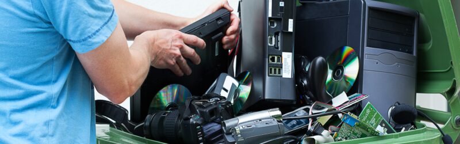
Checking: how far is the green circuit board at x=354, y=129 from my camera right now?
5.2 ft
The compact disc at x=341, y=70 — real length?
0.4 ft
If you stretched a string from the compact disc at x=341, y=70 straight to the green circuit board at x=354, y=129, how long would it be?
0.7 ft
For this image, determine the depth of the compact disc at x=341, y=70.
5.8 ft
